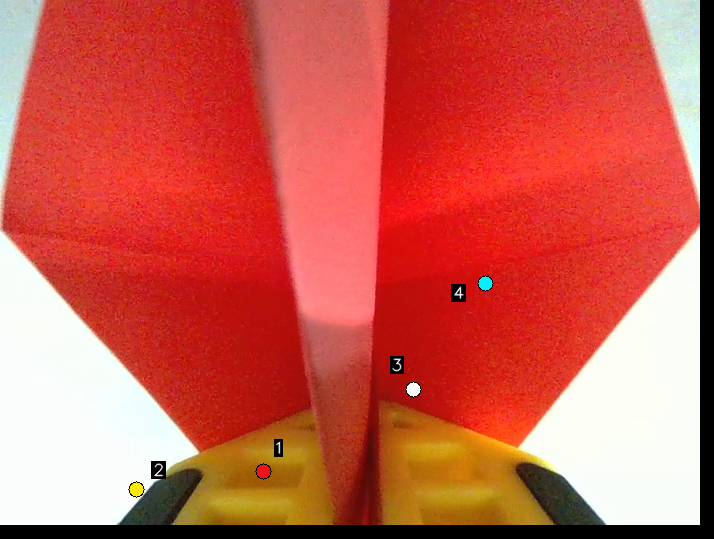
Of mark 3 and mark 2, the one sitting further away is mark 2.
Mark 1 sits 7.1 cm from the camera.
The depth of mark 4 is 9.0 cm.
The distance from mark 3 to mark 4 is 2.7 cm.
